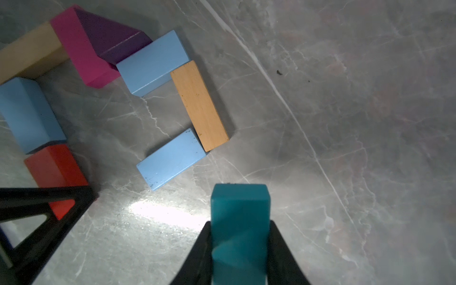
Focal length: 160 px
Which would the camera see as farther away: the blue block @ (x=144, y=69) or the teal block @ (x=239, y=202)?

the blue block

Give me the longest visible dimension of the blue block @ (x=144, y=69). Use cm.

6.1 cm

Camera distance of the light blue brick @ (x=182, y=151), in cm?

14.9 cm

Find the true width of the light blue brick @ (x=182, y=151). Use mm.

28 mm

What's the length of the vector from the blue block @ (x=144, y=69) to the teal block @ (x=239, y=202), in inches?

5.4 in

